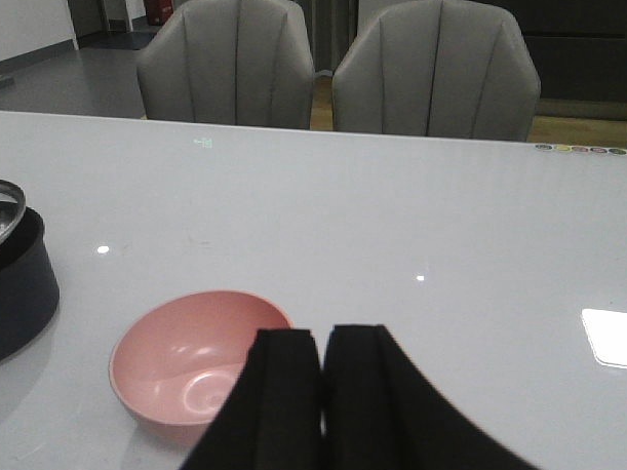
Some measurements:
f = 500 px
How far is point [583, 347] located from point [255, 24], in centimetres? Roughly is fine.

Just about 112 centimetres.

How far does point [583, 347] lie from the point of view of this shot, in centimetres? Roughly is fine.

Depth: 45 centimetres.

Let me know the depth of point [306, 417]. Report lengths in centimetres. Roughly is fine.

Maybe 9 centimetres.

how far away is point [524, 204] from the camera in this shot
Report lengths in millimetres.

Somewhere near 673 millimetres.

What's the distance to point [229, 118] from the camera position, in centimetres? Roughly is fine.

139 centimetres.

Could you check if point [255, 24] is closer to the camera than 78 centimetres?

No.

